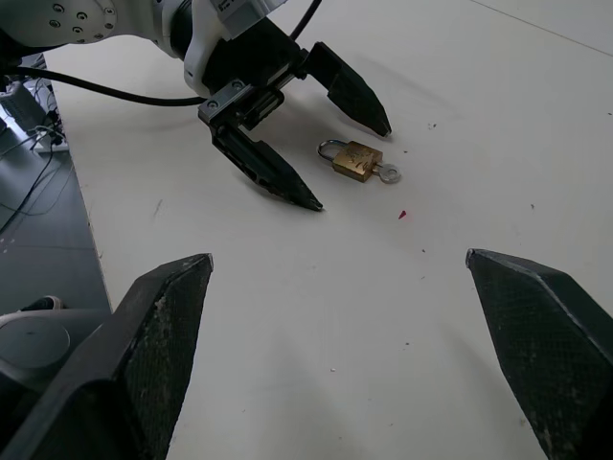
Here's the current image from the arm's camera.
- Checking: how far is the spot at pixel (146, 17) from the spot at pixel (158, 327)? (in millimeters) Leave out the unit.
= 241
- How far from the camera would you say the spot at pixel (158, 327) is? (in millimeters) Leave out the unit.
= 68
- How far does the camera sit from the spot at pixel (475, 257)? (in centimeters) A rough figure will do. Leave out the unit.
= 10
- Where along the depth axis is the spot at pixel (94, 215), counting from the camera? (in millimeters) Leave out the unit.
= 241
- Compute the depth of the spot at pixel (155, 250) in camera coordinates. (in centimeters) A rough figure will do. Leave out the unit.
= 22
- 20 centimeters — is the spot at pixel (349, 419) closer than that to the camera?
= Yes
